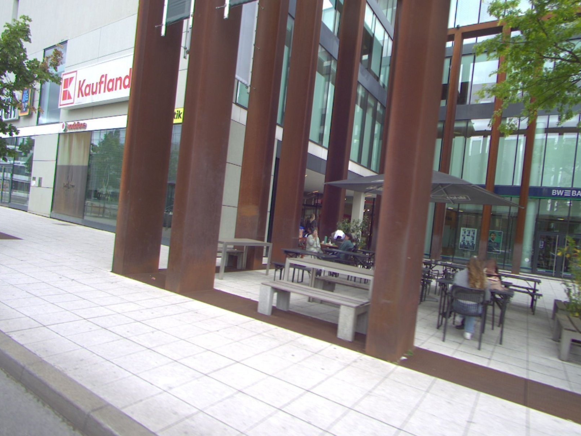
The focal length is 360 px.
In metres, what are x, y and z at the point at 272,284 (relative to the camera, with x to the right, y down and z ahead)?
(-0.37, 1.37, 7.69)

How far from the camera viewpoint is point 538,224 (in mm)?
18307

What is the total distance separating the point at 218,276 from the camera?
7.80 meters

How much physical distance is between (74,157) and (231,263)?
11.2 meters

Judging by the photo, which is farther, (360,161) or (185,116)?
(360,161)

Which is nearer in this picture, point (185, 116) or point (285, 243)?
point (185, 116)

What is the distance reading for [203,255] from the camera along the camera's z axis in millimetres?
6152

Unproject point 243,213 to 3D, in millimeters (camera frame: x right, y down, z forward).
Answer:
(-1198, -123, 9425)

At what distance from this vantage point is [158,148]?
717 centimetres

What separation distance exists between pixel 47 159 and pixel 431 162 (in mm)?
19166

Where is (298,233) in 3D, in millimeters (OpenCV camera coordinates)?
(245, 430, 10625)

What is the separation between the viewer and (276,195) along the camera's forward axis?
10805 mm

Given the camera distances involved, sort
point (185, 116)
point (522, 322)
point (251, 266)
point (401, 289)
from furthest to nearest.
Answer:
point (251, 266), point (522, 322), point (185, 116), point (401, 289)

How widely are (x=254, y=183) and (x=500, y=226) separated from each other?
20.3m

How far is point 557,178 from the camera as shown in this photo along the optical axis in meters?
18.5

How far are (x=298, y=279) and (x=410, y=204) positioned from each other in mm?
5308

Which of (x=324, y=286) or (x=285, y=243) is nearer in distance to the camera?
(x=324, y=286)

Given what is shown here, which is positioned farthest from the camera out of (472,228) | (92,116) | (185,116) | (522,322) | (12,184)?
(472,228)

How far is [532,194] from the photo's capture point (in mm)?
18422

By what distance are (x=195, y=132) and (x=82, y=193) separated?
12.3 metres

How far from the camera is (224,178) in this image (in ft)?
21.1

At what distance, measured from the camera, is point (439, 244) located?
1944cm

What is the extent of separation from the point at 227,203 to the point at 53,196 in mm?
11172
